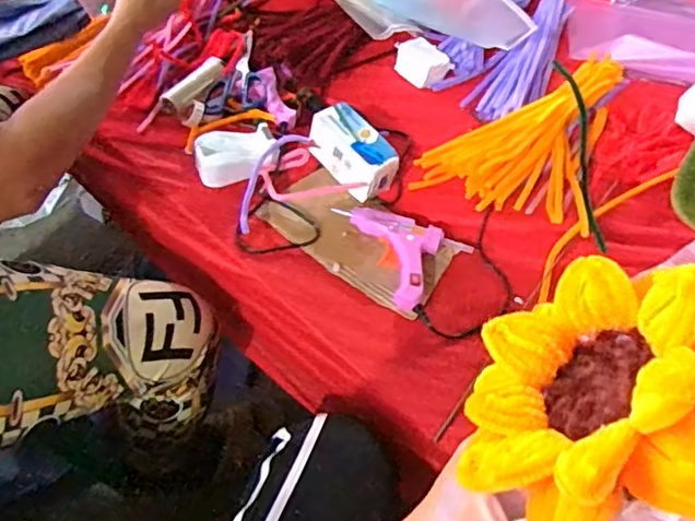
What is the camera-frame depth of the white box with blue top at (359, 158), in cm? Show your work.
Edge pixels: (315, 114), (388, 187)
Real size across the line of sight ≈ 12.3 cm
Apparent size = √((388 − 315)² + (187 − 114)²) = 103 px
Focal length ≈ 630 px
Distance from the camera = focal length × real size ÷ apparent size = 630 × 12.3 ÷ 103 = 75.2 cm
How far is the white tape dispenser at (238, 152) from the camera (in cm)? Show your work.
Edge pixels: (193, 156), (273, 144)
Real size across the line of sight ≈ 9.9 cm
Apparent size = √((273 − 193)² + (156 − 144)²) = 81 px
Distance from the camera = focal length × real size ÷ apparent size = 630 × 9.9 ÷ 81 = 77.0 cm
